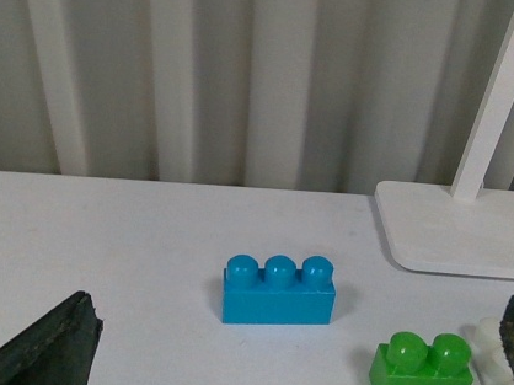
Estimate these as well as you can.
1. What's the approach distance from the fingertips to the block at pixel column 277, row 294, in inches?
Along the gripper's pointing direction, the block at pixel column 277, row 294 lies ahead of the fingertips by 10.0 in.
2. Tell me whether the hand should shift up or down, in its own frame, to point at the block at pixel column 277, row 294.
For pointing at the block at pixel column 277, row 294, the required vertical shift in the end effector's frame is down.
